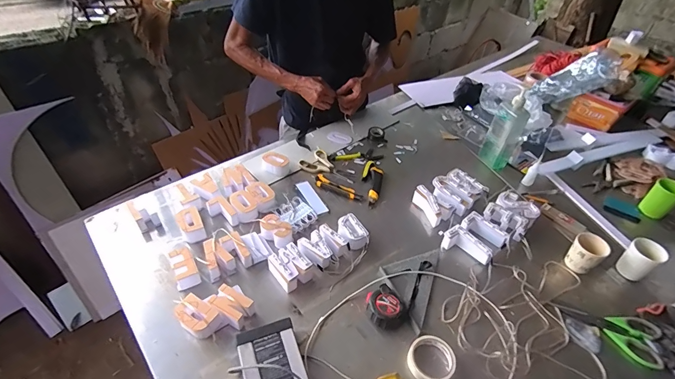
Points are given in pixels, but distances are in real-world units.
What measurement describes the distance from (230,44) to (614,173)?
1352mm

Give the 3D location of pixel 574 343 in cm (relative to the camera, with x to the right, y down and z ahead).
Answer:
(51.4, 33.5, 79.3)

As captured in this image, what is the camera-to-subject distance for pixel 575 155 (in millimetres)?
1268

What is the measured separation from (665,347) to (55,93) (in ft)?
6.62

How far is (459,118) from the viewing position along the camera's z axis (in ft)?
4.70

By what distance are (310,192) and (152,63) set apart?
97.0 cm

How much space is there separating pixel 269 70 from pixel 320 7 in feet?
0.88

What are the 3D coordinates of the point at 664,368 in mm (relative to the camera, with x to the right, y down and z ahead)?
(682, 374, 761)

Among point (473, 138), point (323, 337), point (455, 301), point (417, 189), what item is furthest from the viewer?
point (473, 138)

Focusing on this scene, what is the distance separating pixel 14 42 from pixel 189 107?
0.65m

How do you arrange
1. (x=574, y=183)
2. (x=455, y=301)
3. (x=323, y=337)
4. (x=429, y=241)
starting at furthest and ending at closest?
1. (x=574, y=183)
2. (x=429, y=241)
3. (x=455, y=301)
4. (x=323, y=337)

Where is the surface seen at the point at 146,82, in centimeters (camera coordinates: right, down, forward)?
(-81.5, -45.8, 155.1)

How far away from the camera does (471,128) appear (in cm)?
138.2

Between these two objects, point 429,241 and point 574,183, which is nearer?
point 429,241

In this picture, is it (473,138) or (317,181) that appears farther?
(473,138)

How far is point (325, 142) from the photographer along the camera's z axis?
50.37 inches

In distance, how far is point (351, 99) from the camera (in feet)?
3.98

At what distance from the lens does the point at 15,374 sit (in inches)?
56.08

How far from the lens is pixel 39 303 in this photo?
158.0cm

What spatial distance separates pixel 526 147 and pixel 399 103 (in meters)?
0.51

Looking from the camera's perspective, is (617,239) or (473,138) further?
(473,138)

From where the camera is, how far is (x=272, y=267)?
84.5cm

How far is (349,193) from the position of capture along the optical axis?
1.07 metres
